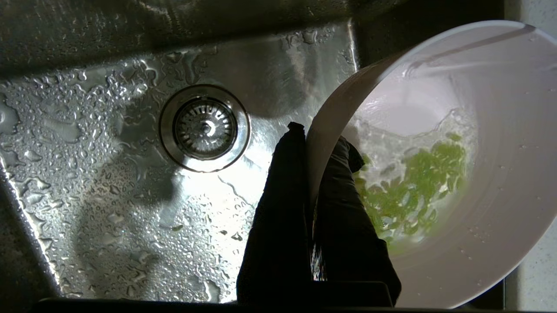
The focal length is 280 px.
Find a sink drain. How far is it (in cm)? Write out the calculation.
Pixel: (203, 126)
Opposite edges: (162, 142), (246, 114)
Size in pixels = sqrt((246 - 162)^2 + (142 - 114)^2) = 89 px
True size: about 11.4 cm
Depth = focal length * true size / size in pixels = 280 * 11.4 / 89 = 35.9 cm
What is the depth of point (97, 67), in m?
0.318
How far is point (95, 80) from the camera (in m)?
0.321
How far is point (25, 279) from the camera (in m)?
0.339
